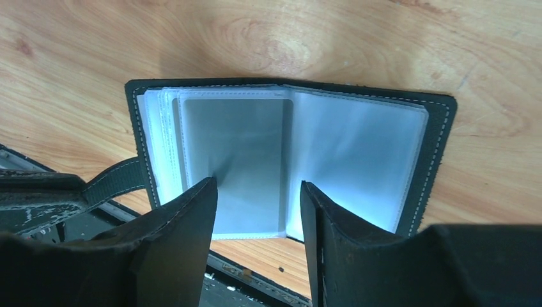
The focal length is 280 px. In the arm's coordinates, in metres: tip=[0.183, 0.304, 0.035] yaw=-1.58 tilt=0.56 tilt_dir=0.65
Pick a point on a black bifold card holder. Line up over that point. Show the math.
Black bifold card holder: pixel (264, 133)
Where the gripper would land: (260, 181)
Gap right in the image ~ 0.003 m
Gap up in the image ~ 0.028 m
Image right, in the arm's axes = (cos(yaw), sin(yaw)) = (cos(-1.58), sin(-1.58)) = (-0.009, -1.000)
Image up, in the arm's axes = (-sin(yaw), cos(yaw)) = (1.000, -0.009)
Move = gap right * image right + gap up * image up = 0.003 * (-0.009, -1.000) + 0.028 * (1.000, -0.009) = (0.028, -0.003) m
Target = tip + move = (0.183, 0.304) + (0.028, -0.003) = (0.211, 0.301) m
Length of the move = sqrt(0.028**2 + (-0.003)**2) = 0.028 m
Lined up before moving (within 0.02 m)? 0.028 >= 0.02, so no
